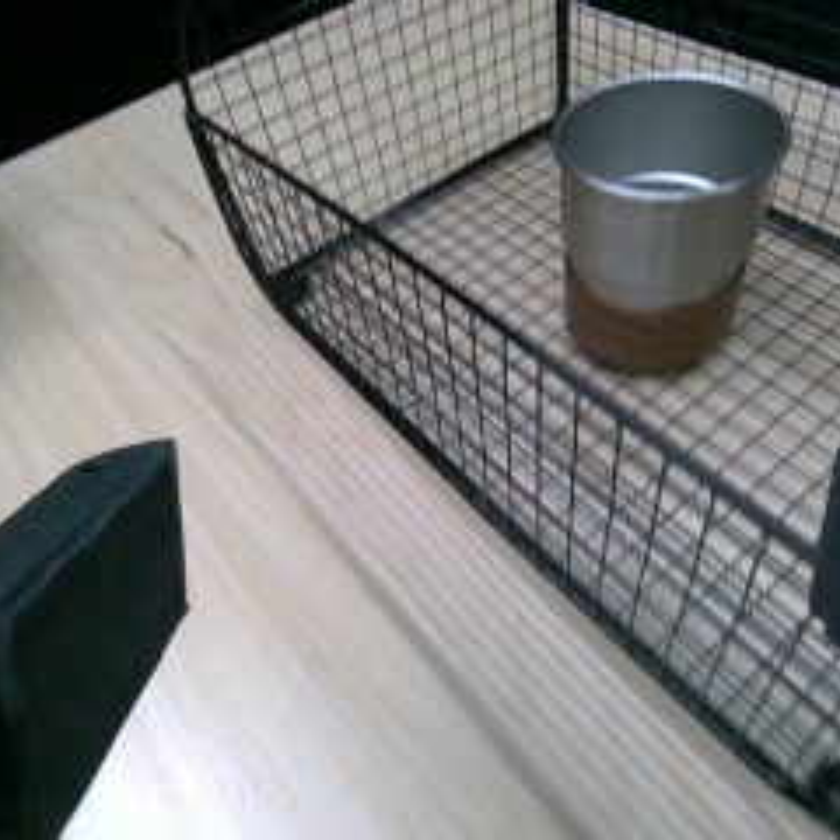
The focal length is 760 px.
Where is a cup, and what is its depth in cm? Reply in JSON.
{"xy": [673, 138], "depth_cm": 29.9}
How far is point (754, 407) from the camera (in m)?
0.292
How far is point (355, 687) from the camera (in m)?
0.246
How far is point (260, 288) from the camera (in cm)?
37.4
